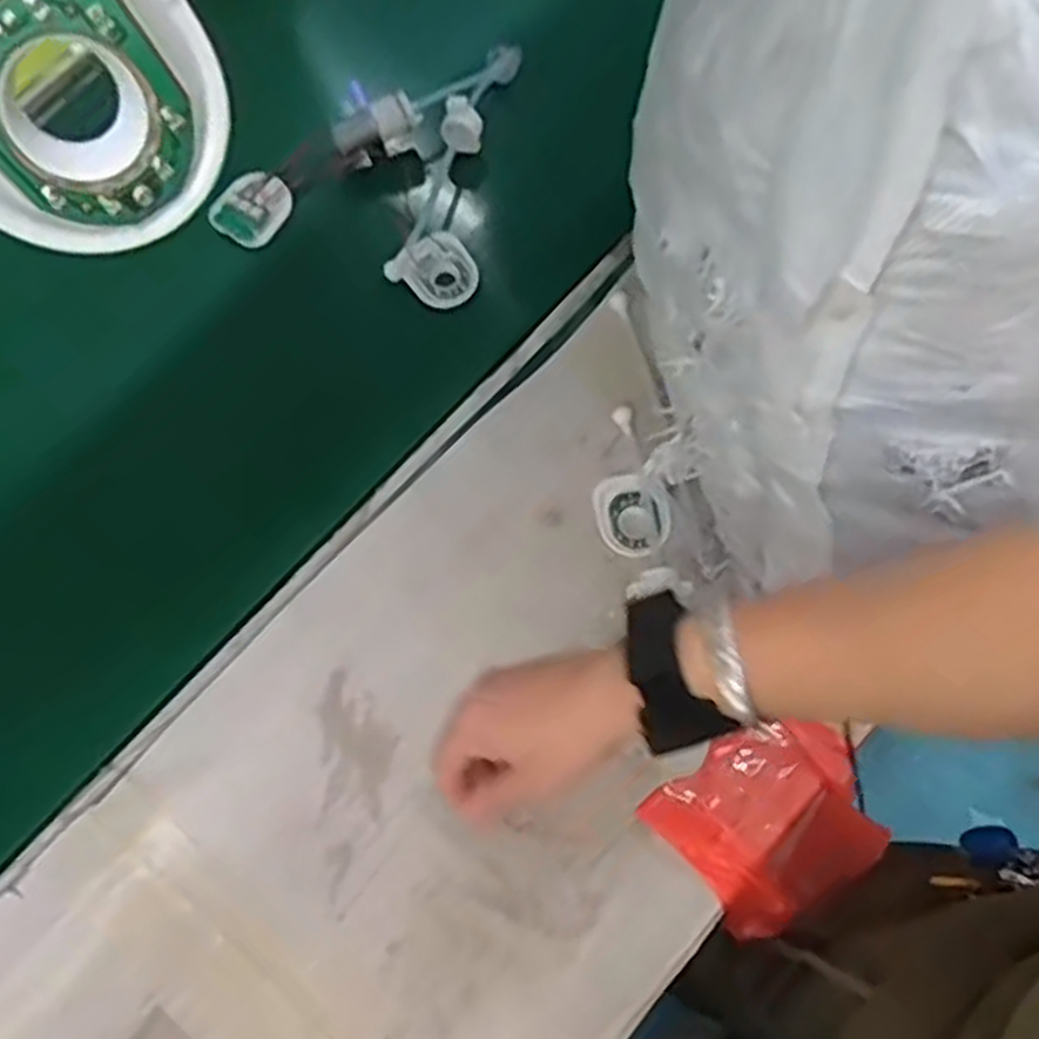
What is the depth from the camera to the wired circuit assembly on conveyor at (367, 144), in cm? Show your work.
Opposite edges: (209, 222), (520, 50)
Actual size across the view ≈ 26.3 cm
Size in pixels = √((520 − 209)² + (222 − 50)²) = 355 px
Focal length ≈ 930 px
Distance from the camera = focal length × actual size / size in pixels = 930 × 26.3 / 355 = 68.9 cm
